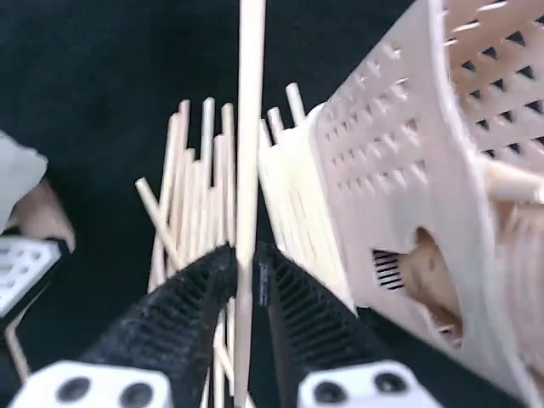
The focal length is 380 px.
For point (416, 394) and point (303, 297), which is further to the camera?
point (303, 297)

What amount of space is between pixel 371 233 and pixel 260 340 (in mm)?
109

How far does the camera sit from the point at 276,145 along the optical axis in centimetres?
25.9

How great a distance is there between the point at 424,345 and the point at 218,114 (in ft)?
0.70

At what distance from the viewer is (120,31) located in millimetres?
248

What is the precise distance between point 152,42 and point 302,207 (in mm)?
145

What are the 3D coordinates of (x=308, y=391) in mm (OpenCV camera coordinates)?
(8, 37, 75)

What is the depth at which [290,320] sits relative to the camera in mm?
98

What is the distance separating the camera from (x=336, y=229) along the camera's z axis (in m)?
0.26

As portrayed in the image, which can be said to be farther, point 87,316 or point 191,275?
point 87,316

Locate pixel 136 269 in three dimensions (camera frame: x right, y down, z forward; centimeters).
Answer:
(-8.3, 4.5, 24.5)

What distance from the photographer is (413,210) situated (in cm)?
15.2

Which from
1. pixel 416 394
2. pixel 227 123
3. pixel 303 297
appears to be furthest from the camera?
pixel 227 123

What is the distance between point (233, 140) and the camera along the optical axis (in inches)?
10.08

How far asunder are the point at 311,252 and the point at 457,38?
149 millimetres

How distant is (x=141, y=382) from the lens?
7.4 centimetres

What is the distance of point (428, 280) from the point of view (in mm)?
159
